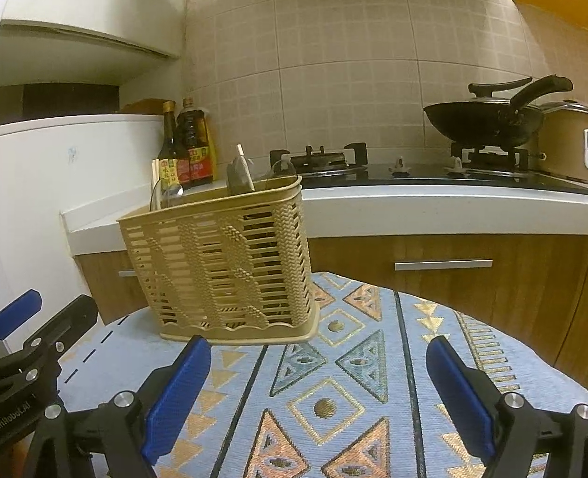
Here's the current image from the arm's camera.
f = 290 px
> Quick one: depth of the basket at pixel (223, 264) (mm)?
About 244 millimeters from the camera.
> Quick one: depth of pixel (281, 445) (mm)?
About 157 millimeters from the camera.
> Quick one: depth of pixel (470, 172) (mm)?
About 469 millimeters from the camera.
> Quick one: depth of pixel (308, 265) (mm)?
About 281 millimeters from the camera.
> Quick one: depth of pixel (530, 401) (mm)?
About 132 millimeters from the camera.
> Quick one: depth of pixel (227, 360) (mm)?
About 252 millimeters from the camera.
